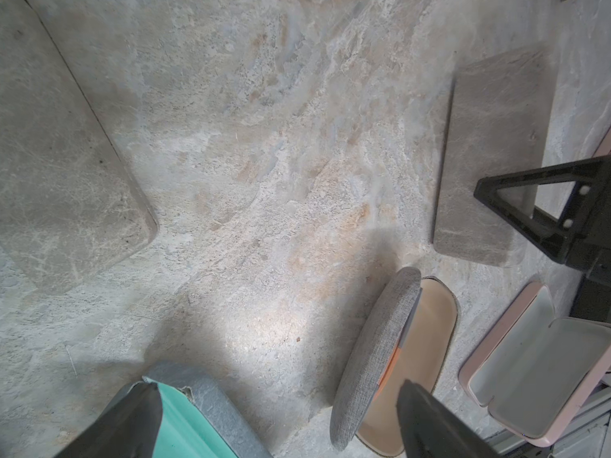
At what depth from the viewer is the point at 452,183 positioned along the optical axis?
0.269m

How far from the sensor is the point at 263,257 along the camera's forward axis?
214 mm

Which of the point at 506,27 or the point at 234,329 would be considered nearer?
the point at 234,329

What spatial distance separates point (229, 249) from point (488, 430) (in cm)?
45.8

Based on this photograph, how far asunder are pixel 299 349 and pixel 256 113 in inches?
7.40

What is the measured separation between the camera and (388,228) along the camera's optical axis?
0.262 m

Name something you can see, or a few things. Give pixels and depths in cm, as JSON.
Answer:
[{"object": "closed grey slab case", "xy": [30, 153], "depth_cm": 11.9}]

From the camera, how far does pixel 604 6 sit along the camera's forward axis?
33.9cm

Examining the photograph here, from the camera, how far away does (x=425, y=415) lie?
0.077 metres

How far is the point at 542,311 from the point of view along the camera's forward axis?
39.4 cm

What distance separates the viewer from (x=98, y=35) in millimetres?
149

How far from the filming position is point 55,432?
16.7 cm

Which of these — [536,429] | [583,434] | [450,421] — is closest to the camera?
[450,421]

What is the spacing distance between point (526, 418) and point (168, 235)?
0.426m

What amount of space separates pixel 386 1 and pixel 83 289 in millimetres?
297

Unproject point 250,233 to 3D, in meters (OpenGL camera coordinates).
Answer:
(-0.043, -0.004, -0.206)

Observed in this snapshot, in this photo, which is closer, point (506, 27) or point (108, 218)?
point (108, 218)

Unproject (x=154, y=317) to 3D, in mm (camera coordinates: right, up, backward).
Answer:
(-109, -60, -184)
